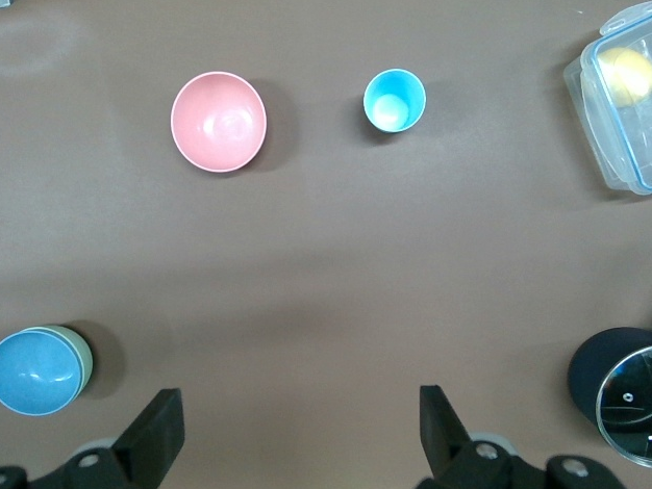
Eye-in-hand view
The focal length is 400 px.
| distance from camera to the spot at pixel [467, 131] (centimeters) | 57.1 |
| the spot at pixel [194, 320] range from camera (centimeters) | 64.8 |
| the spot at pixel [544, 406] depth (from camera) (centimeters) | 61.1 |
